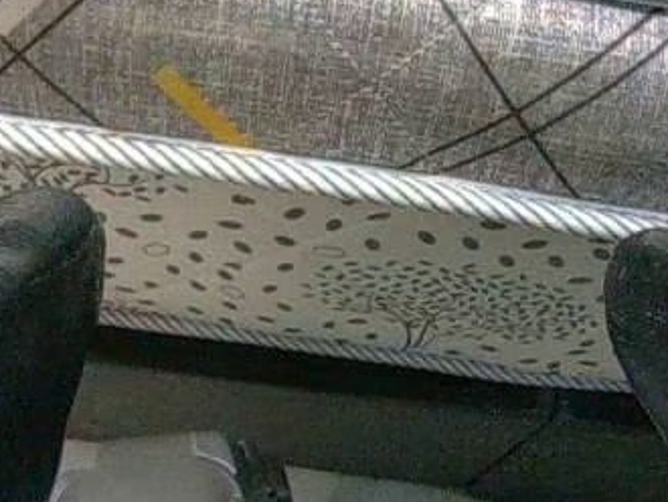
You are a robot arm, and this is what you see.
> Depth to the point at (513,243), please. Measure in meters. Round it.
0.25
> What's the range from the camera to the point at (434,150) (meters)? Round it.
0.22
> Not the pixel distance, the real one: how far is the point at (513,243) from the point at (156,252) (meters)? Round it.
0.12
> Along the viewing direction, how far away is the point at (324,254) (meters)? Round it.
0.27
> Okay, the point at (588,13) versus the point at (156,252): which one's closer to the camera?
point at (588,13)
